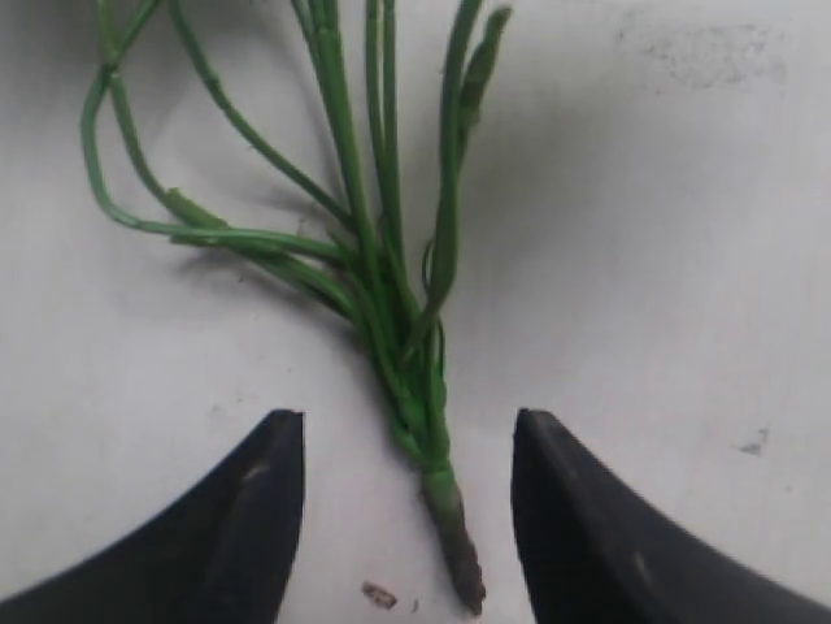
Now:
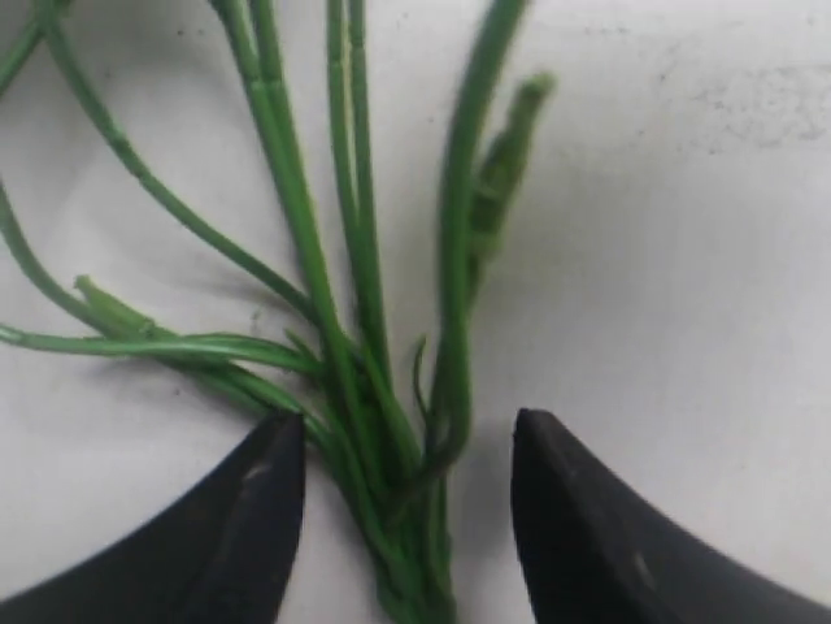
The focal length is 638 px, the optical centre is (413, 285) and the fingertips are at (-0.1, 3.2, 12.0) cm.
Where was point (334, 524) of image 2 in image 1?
[359, 384]
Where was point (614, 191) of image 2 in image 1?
[581, 121]
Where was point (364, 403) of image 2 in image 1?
[384, 282]
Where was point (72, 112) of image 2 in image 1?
[177, 57]
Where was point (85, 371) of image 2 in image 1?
[171, 264]
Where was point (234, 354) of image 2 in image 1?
[285, 243]
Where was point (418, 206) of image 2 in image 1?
[428, 137]
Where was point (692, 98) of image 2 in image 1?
[643, 51]
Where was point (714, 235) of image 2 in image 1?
[658, 157]
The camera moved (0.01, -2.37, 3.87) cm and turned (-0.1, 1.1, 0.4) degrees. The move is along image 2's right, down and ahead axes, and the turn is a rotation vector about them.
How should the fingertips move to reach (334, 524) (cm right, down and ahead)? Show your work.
Same point in image 1: (359, 384)
Lens distortion: small
Corrected for the turn = (359, 384) rotated by (0.1, -1.1, -0.4) degrees = (347, 383)
Shift in y = 383 - 524 = -141 px
Pixels from centre = 383 - 285 = 98 px
Depth = (focal length × move down - pixels from centre × move ahead) / shift = (638 × (-2.37) - 98 × 3.87) / (-141) = (-1512.06 - 379.26) / (-141) = -1891.32 / (-141) = 13.4 cm
Right of the camera = (x - centre x) × depth / focal length = (334 - 413) × 13.4 / 638 = -1.7 cm
Down from the camera = (y - centre y) × depth / focal length = (524 - 285) × 13.4 / 638 = 5.0 cm
From the fingertips = (right, down, depth) - fingertips = (-1.7, 5.0, 13.4) - (-0.1, 3.2, 12.0) = (-1.6, 1.8, 1.4) cm
Between the fingers? no
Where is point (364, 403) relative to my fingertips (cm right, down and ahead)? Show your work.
Same point in image 1: (384, 282)
Lens distortion: small
Corrected for the turn = (384, 282) rotated by (0.1, -1.1, -0.4) degrees = (372, 281)
Shift in y = 281 - 403 = -122 px
Pixels from centre = 281 - 285 = -4 px
Depth = (focal length × move down - pixels from centre × move ahead) / shift = (638 × (-2.37) - (-4) × 3.87) / (-122) = (-1512.06 - (-15.48)) / (-122) = -1496.58 / (-122) = 12.3 cm
Right of the camera = (x - centre x) × depth / focal length = (364 - 413) × 12.3 / 638 = -0.9 cm
Down from the camera = (y - centre y) × depth / focal length = (403 - 285) × 12.3 / 638 = 2.3 cm
From the fingertips = (right, down, depth) - fingertips = (-0.9, 2.3, 12.3) - (-0.1, 3.2, 12.0) = (-0.8, -0.9, 0.3) cm
Between the fingers? maybe
